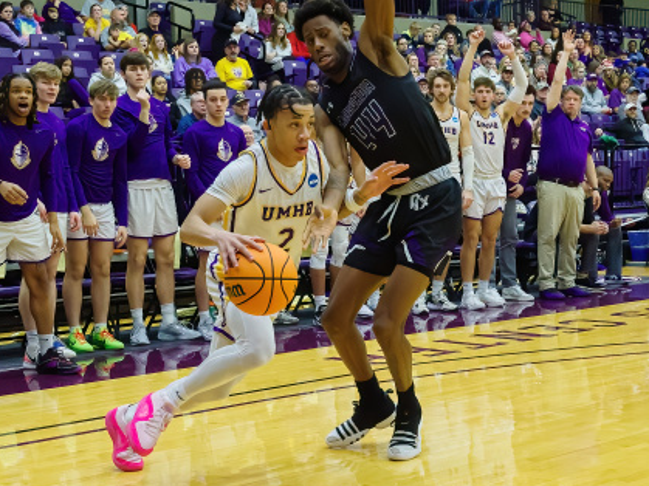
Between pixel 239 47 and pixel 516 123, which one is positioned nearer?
pixel 516 123

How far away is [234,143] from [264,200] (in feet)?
13.2

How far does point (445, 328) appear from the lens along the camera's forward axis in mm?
8510

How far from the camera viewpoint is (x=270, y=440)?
4905 mm

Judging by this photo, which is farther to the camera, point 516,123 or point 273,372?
point 516,123

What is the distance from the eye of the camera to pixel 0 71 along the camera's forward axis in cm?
1223

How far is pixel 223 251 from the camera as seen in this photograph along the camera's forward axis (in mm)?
3847

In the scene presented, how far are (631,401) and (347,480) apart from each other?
2.07 meters

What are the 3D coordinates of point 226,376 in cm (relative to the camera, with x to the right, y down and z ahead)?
(-41, 56, 432)

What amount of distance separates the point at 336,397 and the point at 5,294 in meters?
3.03

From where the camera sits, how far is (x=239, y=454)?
4.66 m

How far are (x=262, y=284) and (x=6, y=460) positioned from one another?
1.58 metres

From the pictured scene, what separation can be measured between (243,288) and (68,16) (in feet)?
41.8

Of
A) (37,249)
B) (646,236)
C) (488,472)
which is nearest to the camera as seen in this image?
(488,472)

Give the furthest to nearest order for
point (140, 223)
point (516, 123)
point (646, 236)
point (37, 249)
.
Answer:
point (646, 236) > point (516, 123) > point (140, 223) > point (37, 249)

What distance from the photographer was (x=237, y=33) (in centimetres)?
1525

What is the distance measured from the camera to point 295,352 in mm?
7533

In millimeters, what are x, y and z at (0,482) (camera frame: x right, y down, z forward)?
(-1318, 975, 4205)

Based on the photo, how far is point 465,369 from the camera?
6.68m

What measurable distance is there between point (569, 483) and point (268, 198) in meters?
1.65

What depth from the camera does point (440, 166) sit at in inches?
182

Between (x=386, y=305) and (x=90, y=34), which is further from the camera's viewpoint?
(x=90, y=34)

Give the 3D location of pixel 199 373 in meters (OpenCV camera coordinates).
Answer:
(-0.52, 0.55, 4.34)
